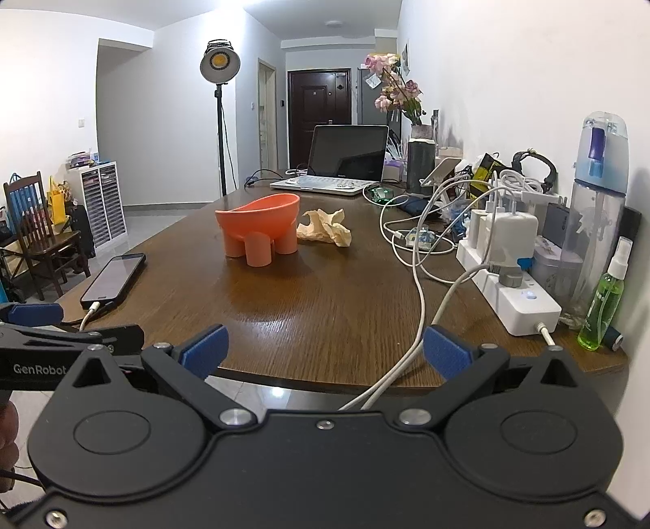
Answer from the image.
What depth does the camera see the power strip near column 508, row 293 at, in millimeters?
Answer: 305 mm
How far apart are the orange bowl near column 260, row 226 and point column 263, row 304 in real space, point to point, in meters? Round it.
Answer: 0.13 m
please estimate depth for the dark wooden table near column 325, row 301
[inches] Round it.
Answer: 14 in
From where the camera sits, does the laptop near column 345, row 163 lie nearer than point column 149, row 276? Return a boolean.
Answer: false
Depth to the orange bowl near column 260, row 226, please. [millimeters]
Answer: 427 mm
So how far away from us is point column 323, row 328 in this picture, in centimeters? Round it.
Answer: 32 cm
